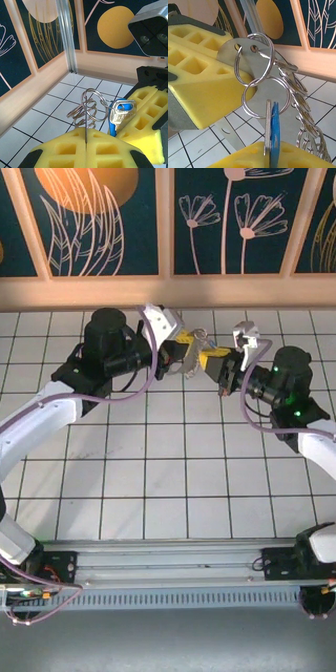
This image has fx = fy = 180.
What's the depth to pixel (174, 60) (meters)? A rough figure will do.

0.10 m.

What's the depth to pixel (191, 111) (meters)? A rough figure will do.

0.09 m.

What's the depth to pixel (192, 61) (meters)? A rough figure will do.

0.10 m.

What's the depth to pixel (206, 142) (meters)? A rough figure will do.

0.59 m.

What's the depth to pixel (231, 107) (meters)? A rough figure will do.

0.10 m.

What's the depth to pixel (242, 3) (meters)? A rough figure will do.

0.78 m.

